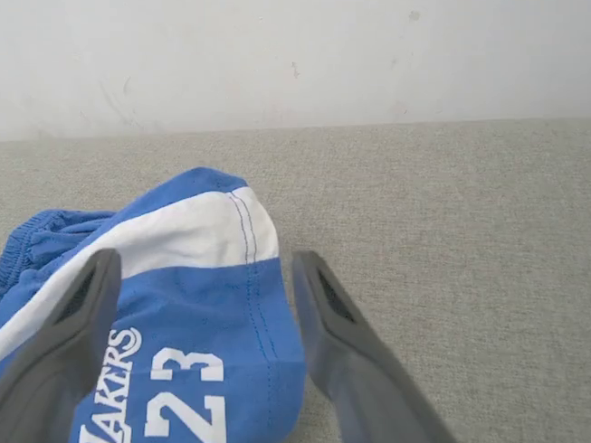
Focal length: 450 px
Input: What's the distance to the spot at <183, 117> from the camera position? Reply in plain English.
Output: The depth is 60.0 centimeters.
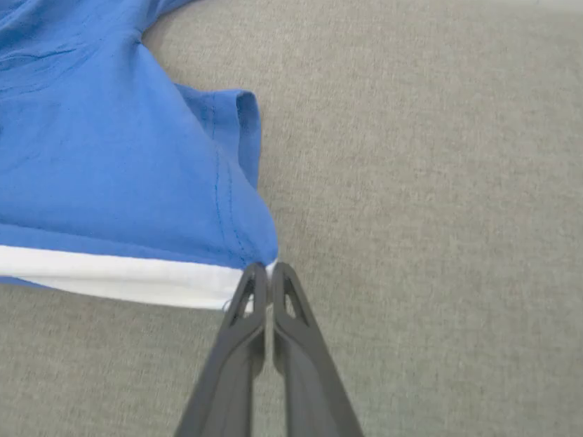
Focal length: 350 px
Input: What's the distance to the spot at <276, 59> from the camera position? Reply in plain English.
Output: The depth is 24.7 centimeters.
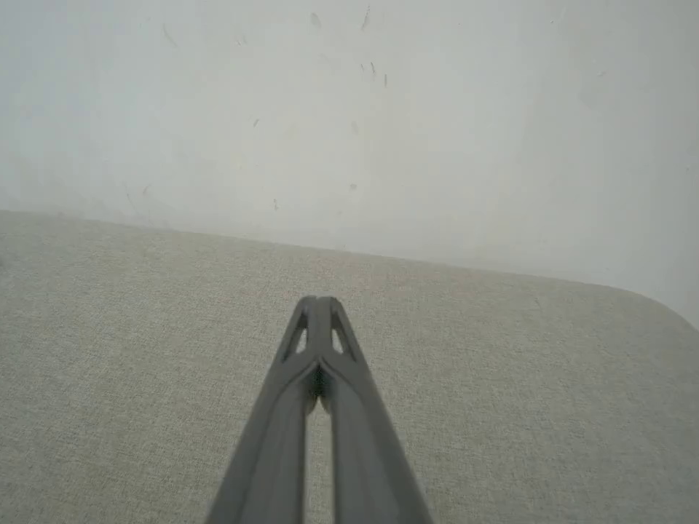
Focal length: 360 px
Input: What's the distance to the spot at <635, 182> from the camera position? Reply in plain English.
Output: The depth is 53.8 centimeters.
